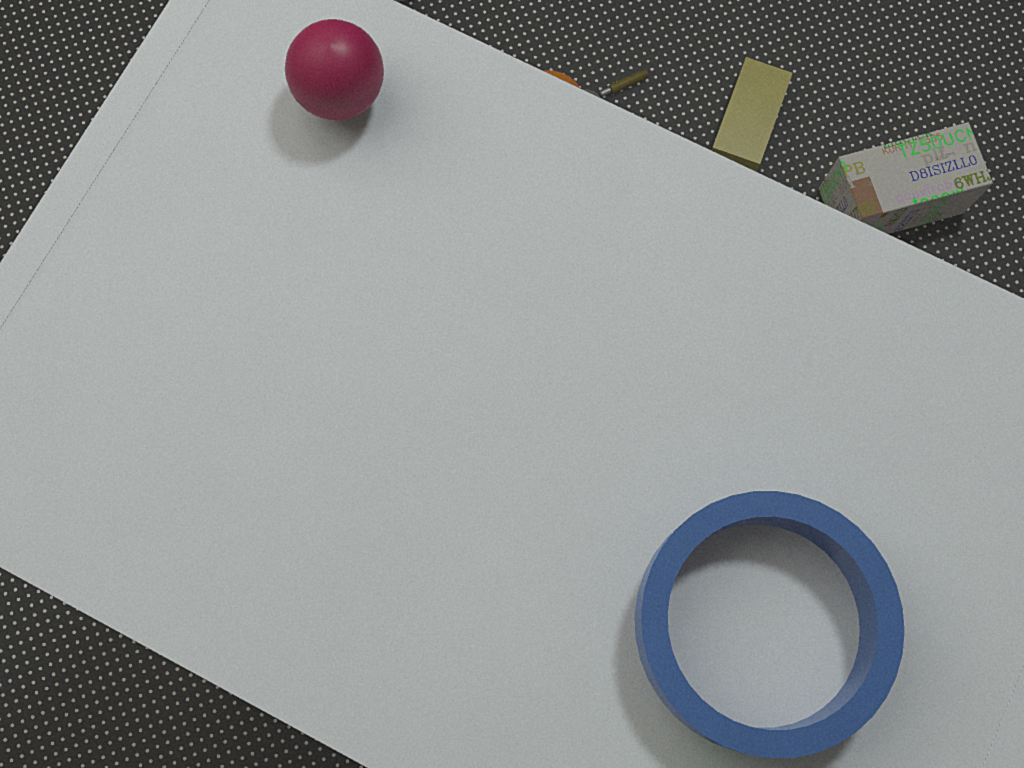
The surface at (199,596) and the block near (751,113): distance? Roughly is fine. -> 855 mm.
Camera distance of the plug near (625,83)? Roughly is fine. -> 1209 mm.
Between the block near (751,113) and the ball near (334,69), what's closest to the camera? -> The ball.
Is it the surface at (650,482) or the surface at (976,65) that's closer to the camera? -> The surface at (650,482).
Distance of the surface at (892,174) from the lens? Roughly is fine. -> 1118 mm.
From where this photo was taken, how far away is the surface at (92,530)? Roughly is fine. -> 481 mm.
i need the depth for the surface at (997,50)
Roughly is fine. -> 1229 mm.
